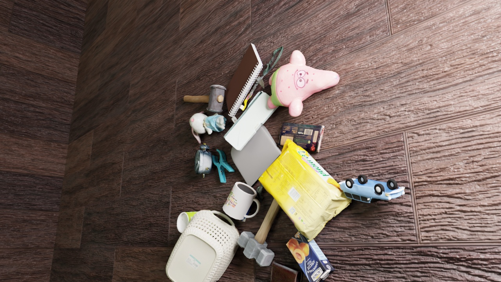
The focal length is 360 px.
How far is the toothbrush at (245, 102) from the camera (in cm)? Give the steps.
Opposite edges: (251, 94), (241, 109)
True span parallel to the image plane: about 6.0 cm
Apparent span = sqrt((251 - 241)^2 + (109 - 94)^2) = 18 px
Depth = focal length * true span / apparent span = 360 * 6.0 / 18 = 120.0 cm
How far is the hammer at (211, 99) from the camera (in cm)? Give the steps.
Opposite edges: (183, 98), (224, 98)
True span parallel to the image plane: about 16.3 cm
Apparent span = 224 - 183 = 41 px
Depth = focal length * true span / apparent span = 360 * 16.3 / 41 = 143.1 cm
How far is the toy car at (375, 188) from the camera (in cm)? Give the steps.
Opposite edges: (338, 183), (404, 193)
True span parallel to the image plane: about 15.2 cm
Apparent span = sqrt((404 - 338)^2 + (193 - 183)^2) = 67 px
Depth = focal length * true span / apparent span = 360 * 15.2 / 67 = 81.7 cm
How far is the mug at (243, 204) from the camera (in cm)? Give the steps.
Opposite edges: (252, 187), (235, 219)
True span parallel to the image plane: about 11.2 cm
Apparent span = sqrt((252 - 235)^2 + (219 - 187)^2) = 36 px
Depth = focal length * true span / apparent span = 360 * 11.2 / 36 = 112.0 cm
